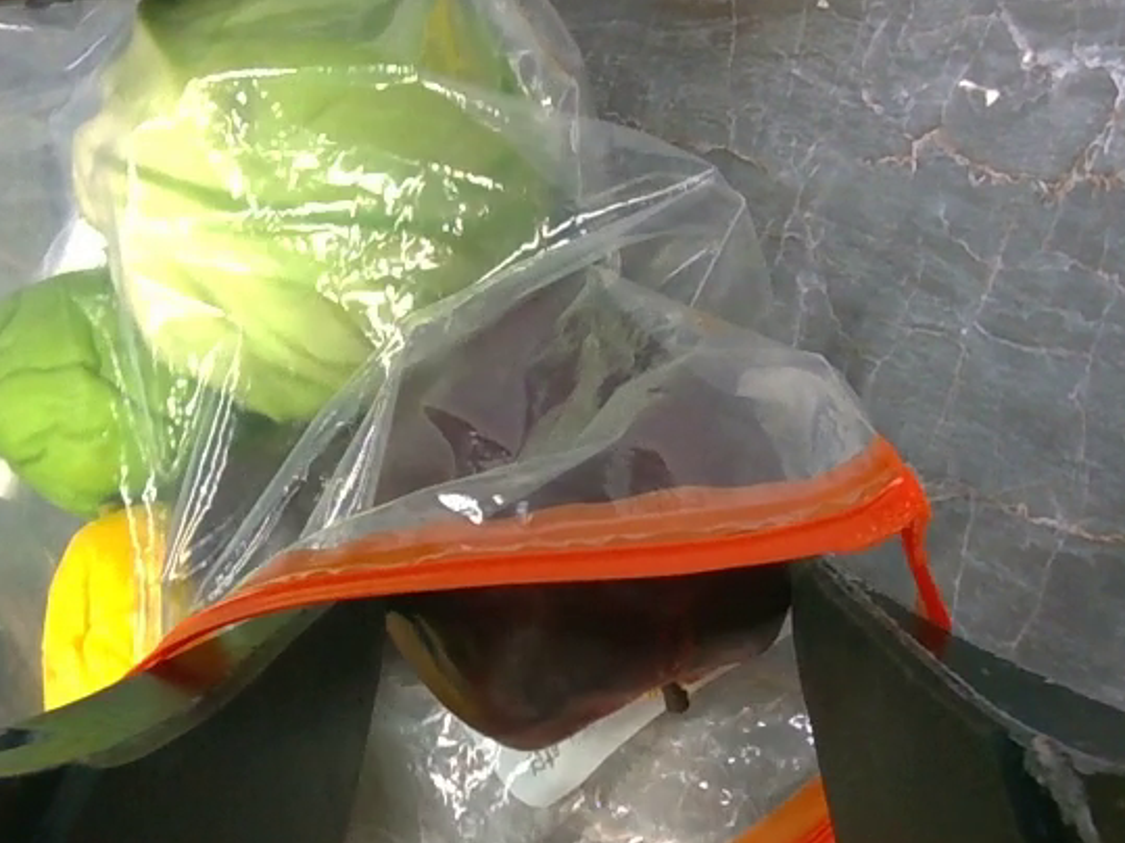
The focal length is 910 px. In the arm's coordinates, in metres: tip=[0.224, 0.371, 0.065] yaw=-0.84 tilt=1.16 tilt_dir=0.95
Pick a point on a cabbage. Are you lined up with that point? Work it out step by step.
Cabbage: pixel (309, 186)
Going straight down, the gripper lands at: (587, 571)
Offset right in the image ~ -0.042 m
Offset up in the image ~ 0.067 m
Image right, in the arm's axes = (cos(yaw), sin(yaw)) = (cos(-0.84), sin(-0.84)) = (0.667, -0.745)
Image up, in the arm's axes = (-sin(yaw), cos(yaw)) = (0.745, 0.667)
Move = offset right * image right + offset up * image up = -0.042 * (0.667, -0.745) + 0.067 * (0.745, 0.667) = (0.022, 0.076) m
Target = tip + move = (0.224, 0.371) + (0.022, 0.076) = (0.246, 0.447) m
Length of the move = sqrt(0.022**2 + 0.076**2) = 0.079 m
Lined up (within 0.02 m)? 0.079 >= 0.02, so no
